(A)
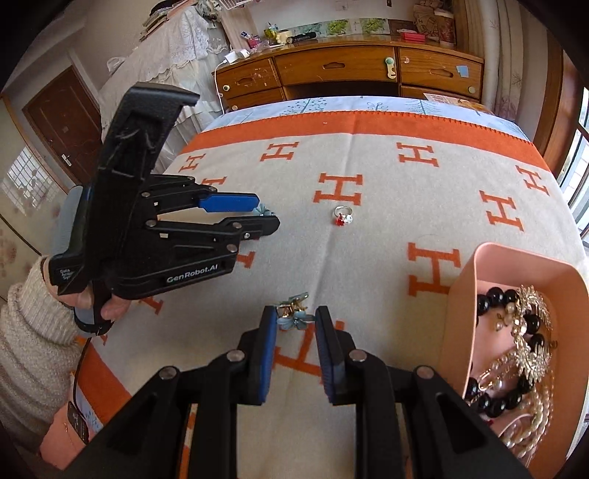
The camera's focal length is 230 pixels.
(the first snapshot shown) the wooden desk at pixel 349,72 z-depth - 63.8 centimeters
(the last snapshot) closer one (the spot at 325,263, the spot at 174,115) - the spot at 174,115
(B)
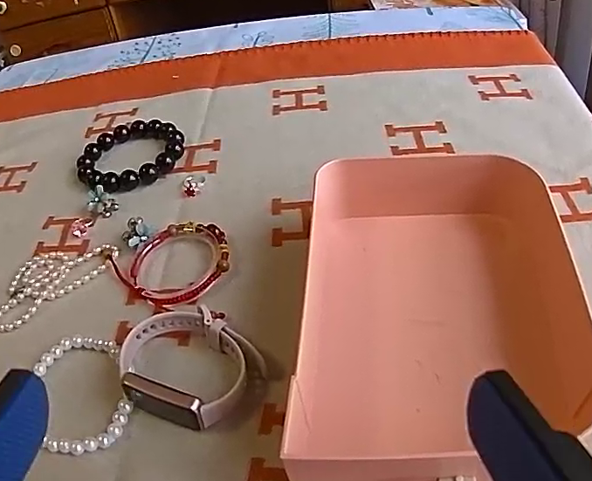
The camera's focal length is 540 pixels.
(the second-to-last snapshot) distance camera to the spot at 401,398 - 6.3 centimeters
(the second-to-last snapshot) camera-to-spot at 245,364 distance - 7.7 centimeters
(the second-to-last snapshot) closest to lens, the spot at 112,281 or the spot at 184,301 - the spot at 112,281
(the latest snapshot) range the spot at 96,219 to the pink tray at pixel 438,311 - 24.4 centimeters
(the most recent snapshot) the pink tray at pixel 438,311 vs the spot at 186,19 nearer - the pink tray at pixel 438,311
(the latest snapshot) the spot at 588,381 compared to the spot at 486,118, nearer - the spot at 588,381
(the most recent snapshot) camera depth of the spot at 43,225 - 37.0 centimeters
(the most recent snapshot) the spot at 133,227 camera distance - 33.1 centimeters
